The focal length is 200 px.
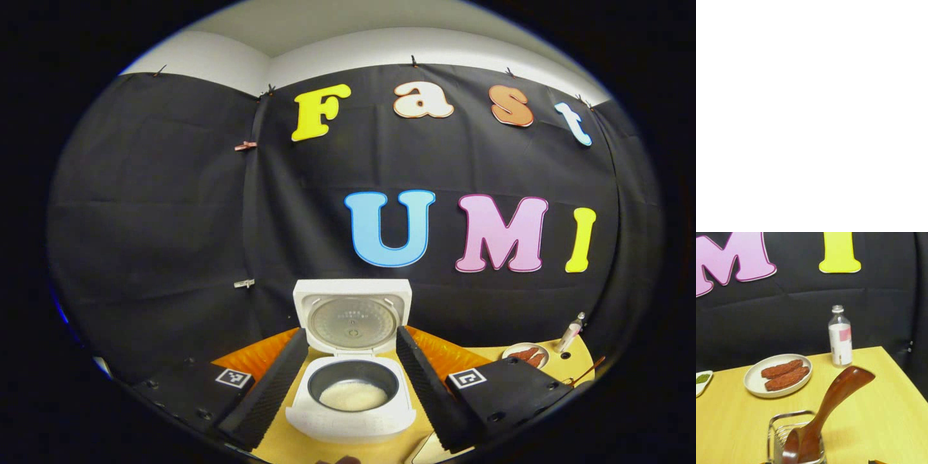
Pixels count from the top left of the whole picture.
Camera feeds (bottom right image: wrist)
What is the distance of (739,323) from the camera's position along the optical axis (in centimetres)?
70.5

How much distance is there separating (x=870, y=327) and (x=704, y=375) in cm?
70.8

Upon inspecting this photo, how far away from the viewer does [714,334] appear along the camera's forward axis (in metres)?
0.70

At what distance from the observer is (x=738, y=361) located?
2.528 ft

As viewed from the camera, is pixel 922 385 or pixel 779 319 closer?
pixel 779 319

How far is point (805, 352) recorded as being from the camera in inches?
31.57

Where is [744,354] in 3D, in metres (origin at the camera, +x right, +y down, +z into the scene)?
(-0.278, 0.022, 0.761)

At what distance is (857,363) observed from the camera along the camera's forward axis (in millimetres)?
563

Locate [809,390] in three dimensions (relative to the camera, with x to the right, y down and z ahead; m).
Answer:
(-0.006, 0.123, 0.471)

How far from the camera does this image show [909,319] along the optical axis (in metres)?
0.81

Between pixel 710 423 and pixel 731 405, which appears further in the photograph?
pixel 731 405

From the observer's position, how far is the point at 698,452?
30.4 centimetres

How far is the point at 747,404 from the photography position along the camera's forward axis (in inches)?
17.88

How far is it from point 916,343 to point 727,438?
0.88m

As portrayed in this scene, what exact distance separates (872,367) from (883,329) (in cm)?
35.4

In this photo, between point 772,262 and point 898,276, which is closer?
point 772,262

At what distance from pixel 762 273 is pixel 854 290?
354mm
